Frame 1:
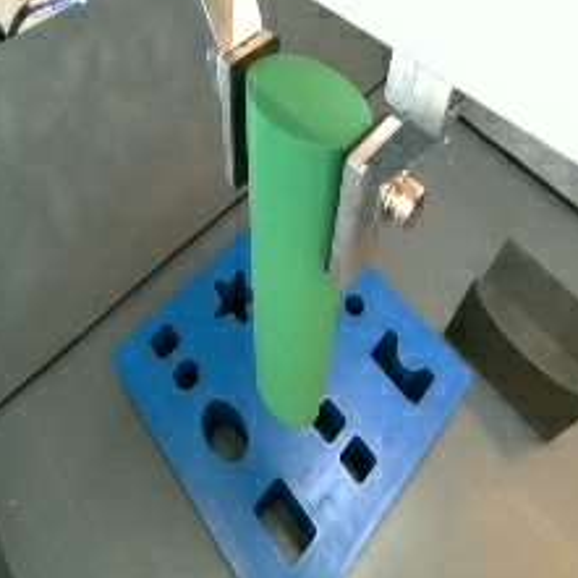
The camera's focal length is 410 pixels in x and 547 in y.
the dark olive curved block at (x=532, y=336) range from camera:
17.3 inches
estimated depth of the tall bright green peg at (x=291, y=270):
5.9 inches
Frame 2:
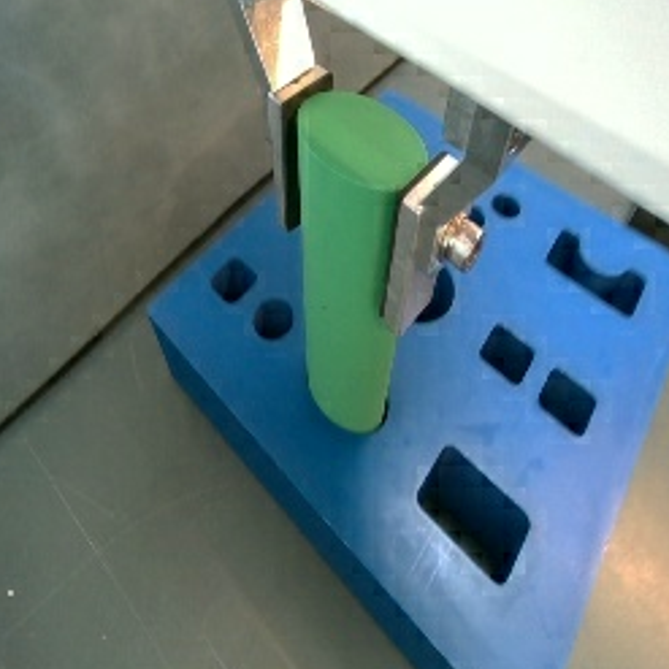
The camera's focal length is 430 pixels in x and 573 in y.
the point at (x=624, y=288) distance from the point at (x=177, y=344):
10.5 inches
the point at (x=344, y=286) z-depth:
5.6 inches
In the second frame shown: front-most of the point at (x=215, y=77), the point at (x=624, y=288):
the point at (x=624, y=288)
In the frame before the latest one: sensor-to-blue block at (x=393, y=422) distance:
13.6 inches
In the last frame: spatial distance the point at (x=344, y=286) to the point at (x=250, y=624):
5.8 inches
